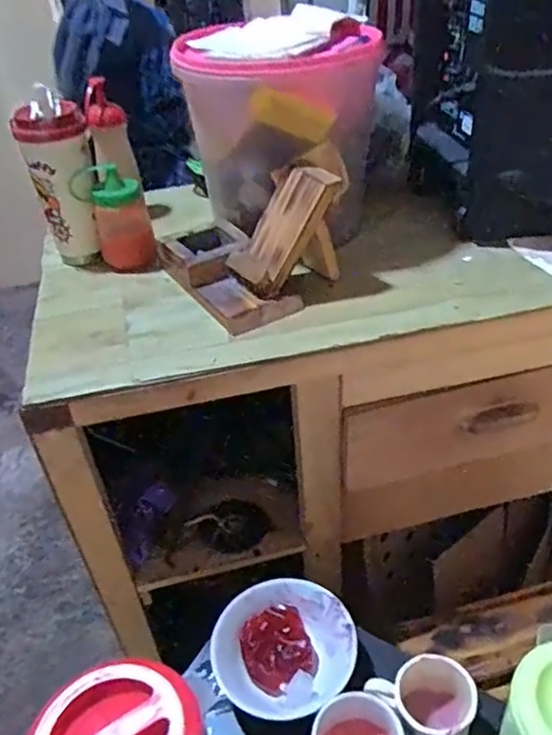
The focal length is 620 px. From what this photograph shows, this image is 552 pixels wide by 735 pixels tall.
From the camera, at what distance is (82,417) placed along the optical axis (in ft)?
2.145

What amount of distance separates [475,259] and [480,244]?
45 mm

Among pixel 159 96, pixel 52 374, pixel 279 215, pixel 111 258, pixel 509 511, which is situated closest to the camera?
pixel 52 374

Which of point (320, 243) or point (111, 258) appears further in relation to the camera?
point (111, 258)

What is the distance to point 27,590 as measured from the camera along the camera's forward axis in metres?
1.701

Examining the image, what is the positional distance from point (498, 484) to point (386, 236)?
0.397m

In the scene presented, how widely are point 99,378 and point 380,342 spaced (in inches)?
11.90

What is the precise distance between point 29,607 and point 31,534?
253 millimetres

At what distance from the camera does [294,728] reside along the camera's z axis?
2.039 ft

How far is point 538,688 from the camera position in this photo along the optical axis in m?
0.462

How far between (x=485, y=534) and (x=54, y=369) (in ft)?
2.268

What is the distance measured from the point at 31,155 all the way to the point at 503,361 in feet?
2.092

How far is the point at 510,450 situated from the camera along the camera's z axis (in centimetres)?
85.0

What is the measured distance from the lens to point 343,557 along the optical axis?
35.32 inches

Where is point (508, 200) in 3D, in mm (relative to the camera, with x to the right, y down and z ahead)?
(301, -216, 810)

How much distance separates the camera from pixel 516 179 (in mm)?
798

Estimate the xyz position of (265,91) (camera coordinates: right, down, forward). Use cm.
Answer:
(-1.1, -30.4, 70.5)

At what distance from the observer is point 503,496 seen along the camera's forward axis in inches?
36.68

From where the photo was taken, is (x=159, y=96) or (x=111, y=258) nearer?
(x=111, y=258)

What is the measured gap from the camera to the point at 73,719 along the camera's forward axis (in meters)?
0.451

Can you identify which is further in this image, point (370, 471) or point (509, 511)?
point (509, 511)

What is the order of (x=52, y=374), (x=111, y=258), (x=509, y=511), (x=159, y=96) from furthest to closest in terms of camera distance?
(x=159, y=96)
(x=509, y=511)
(x=111, y=258)
(x=52, y=374)

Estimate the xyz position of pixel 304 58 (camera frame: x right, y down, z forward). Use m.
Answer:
(0.031, -0.334, 0.693)
